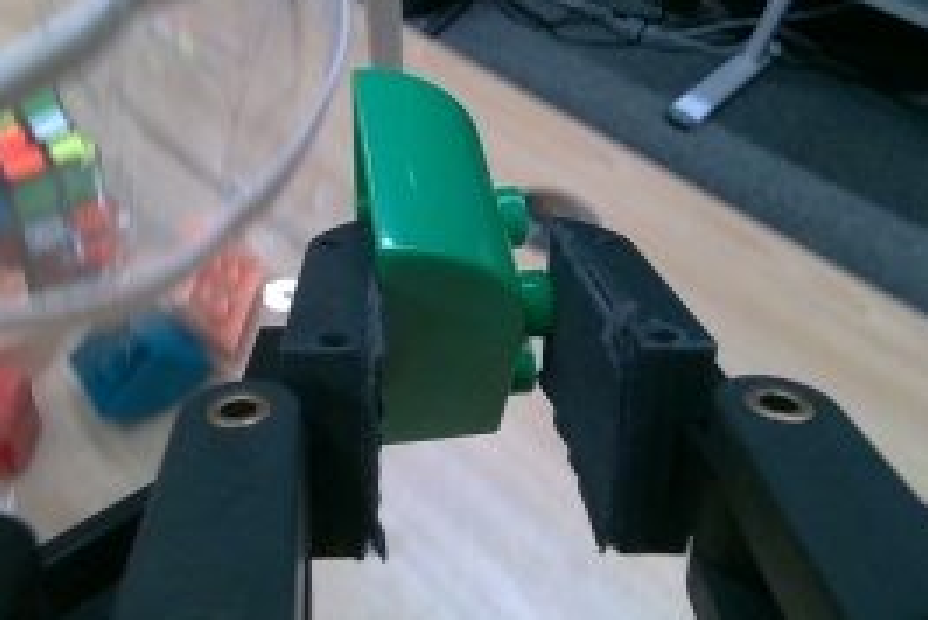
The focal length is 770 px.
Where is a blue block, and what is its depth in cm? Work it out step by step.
Position in the image: (141, 362)
Edge pixels: (85, 392), (194, 337)
Size in pixels = √((194 - 85)² + (392 - 337)²) = 122 px
True size ≈ 4.2 cm
Depth = focal length × true size / size in pixels = 770 × 4.2 / 122 = 26.5 cm
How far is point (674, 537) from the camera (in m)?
0.079
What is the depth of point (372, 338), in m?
0.080
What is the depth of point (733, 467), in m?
0.065
